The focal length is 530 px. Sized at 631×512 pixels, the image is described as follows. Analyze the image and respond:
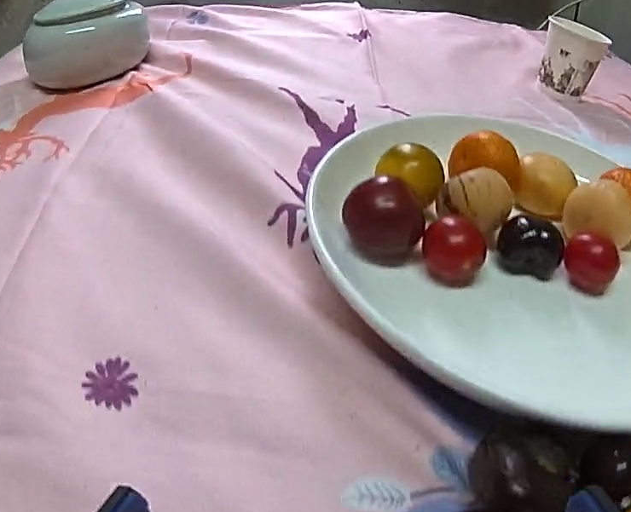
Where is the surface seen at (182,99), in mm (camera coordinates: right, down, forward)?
(-113, -135, 421)

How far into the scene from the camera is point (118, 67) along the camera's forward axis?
48.6 centimetres

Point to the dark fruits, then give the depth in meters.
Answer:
[527,474], 0.151 meters

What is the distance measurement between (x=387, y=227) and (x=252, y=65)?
0.330 m

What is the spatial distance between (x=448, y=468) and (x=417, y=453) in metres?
0.013

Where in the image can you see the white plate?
(535, 347)

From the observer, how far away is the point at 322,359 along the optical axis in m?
0.219

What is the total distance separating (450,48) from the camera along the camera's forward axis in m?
0.583

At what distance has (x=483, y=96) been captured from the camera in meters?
0.477

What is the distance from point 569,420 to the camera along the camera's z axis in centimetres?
16.0

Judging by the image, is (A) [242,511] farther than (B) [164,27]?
No

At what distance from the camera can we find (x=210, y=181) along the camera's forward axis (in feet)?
1.064

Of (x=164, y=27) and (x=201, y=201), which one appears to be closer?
(x=201, y=201)

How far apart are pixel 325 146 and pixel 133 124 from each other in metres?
0.155

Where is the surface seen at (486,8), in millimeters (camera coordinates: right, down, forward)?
(392, -612, 1119)

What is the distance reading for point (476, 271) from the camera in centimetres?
24.5

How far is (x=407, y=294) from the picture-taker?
0.801 feet

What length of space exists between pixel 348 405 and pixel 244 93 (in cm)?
31.9
